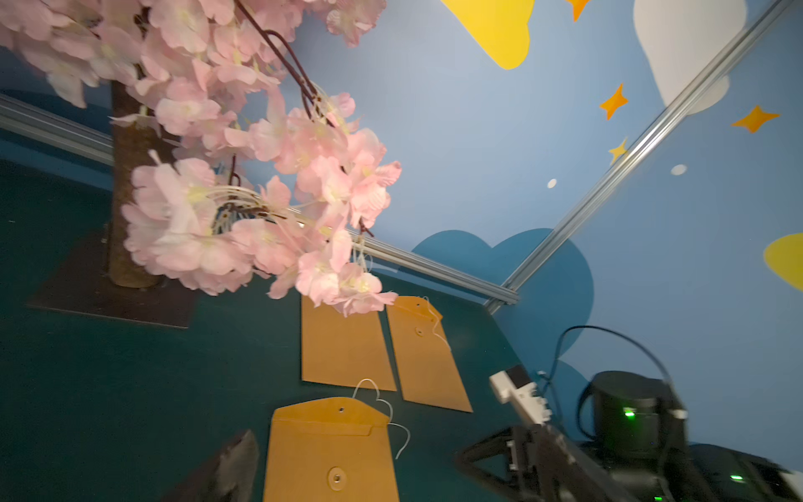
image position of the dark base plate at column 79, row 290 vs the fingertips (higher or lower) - Higher.
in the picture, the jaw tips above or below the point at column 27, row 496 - Above.
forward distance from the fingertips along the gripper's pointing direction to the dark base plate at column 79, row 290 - 21.9 cm.
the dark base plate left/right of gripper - Left.
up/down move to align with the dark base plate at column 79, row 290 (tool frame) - Down 7.3 cm.
